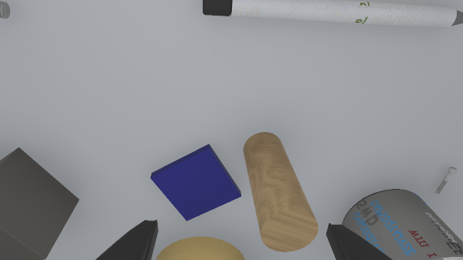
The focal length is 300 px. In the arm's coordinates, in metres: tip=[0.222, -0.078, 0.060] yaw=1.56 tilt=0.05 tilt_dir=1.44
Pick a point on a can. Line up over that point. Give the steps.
Can: at (432, 257)
Going straight down, the gripper lands at: (227, 122)
Error right in the picture ≈ 0.116 m
Error up in the picture ≈ -0.054 m
Picture right, in the arm's axes = (cos(yaw), sin(yaw)) = (cos(1.56), sin(1.56)) = (0.011, 1.000)
Picture up, in the arm's axes = (-sin(yaw), cos(yaw)) = (-1.000, 0.011)
Move = error right · picture right + error up · picture up = 0.116 · (0.011, 1.000) + (-0.054) · (-1.000, 0.011) = (0.055, 0.115) m
New position = tip + move = (0.222, -0.078) + (0.055, 0.115) = (0.277, 0.037) m
Distance to move = √(0.055² + 0.115²) = 0.127 m
Already lined up (within 0.02 m)? 0.127 ≥ 0.02, so no
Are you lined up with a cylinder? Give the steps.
Cylinder: at (278, 195)
Going straight down, the gripper lands at: (227, 122)
Error right in the picture ≈ 0.020 m
Error up in the picture ≈ -0.008 m
Picture right, in the arm's axes = (cos(yaw), sin(yaw)) = (cos(1.56), sin(1.56)) = (0.011, 1.000)
Picture up, in the arm's axes = (-sin(yaw), cos(yaw)) = (-1.000, 0.011)
Move = error right · picture right + error up · picture up = 0.020 · (0.011, 1.000) + (-0.008) · (-1.000, 0.011) = (0.008, 0.020) m
New position = tip + move = (0.222, -0.078) + (0.008, 0.020) = (0.230, -0.058) m
Distance to move = √(0.008² + 0.020²) = 0.022 m
Lined up (within 0.02 m)? 0.022 ≥ 0.02, so no
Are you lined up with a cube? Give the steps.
Cube: at (2, 222)
Going straight down, the gripper lands at: (227, 122)
Error right in the picture ≈ -0.126 m
Error up in the picture ≈ -0.037 m
Picture right, in the arm's axes = (cos(yaw), sin(yaw)) = (cos(1.56), sin(1.56)) = (0.011, 1.000)
Picture up, in the arm's axes = (-sin(yaw), cos(yaw)) = (-1.000, 0.011)
Move = error right · picture right + error up · picture up = -0.126 · (0.011, 1.000) + (-0.037) · (-1.000, 0.011) = (0.036, -0.126) m
New position = tip + move = (0.222, -0.078) + (0.036, -0.126) = (0.258, -0.204) m
Distance to move = √(0.036² + (-0.126)²) = 0.131 m
Lined up (within 0.02 m)? 0.131 ≥ 0.02, so no
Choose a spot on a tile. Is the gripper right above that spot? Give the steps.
Tile: at (197, 183)
Going straight down, the gripper lands at: (227, 122)
Error right in the picture ≈ -0.021 m
Error up in the picture ≈ -0.044 m
Picture right, in the arm's axes = (cos(yaw), sin(yaw)) = (cos(1.56), sin(1.56)) = (0.011, 1.000)
Picture up, in the arm's axes = (-sin(yaw), cos(yaw)) = (-1.000, 0.011)
Move = error right · picture right + error up · picture up = -0.021 · (0.011, 1.000) + (-0.044) · (-1.000, 0.011) = (0.044, -0.021) m
New position = tip + move = (0.222, -0.078) + (0.044, -0.021) = (0.266, -0.099) m
Distance to move = √(0.044² + (-0.021)²) = 0.049 m
Lined up (within 0.02 m)? 0.049 ≥ 0.02, so no
